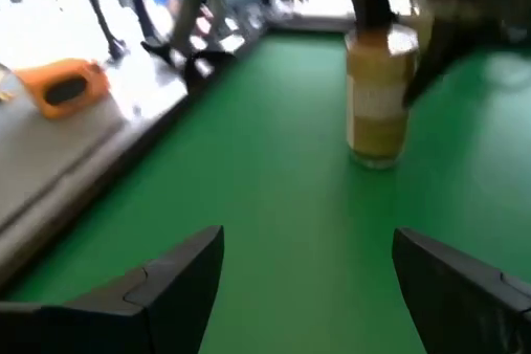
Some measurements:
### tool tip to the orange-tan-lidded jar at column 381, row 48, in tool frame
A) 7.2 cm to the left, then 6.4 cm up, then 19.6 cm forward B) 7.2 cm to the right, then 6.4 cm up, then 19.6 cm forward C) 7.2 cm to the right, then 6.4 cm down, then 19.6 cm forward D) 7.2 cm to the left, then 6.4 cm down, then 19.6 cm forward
B

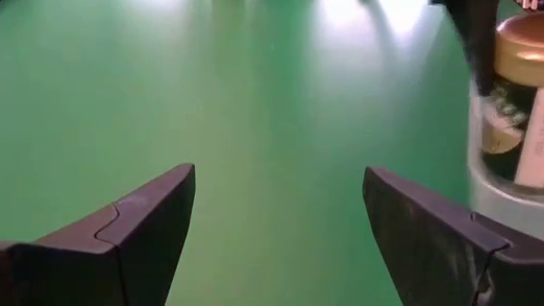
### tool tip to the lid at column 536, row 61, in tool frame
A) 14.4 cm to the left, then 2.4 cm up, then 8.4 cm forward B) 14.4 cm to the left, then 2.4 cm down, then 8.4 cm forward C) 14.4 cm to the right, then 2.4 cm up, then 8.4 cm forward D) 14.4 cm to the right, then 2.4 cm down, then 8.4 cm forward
C

